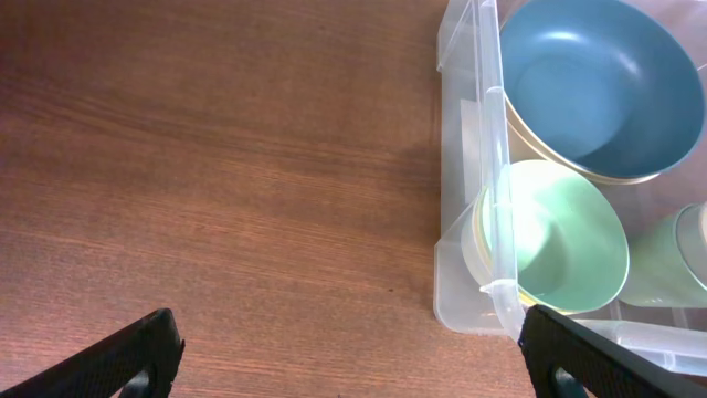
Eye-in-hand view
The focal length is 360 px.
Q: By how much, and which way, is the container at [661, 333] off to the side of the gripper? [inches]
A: Around 7.0 inches right.
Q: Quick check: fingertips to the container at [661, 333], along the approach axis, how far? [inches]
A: It's 3.1 inches.
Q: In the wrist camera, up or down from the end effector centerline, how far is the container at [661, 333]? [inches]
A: 3.4 inches down relative to the gripper axis.
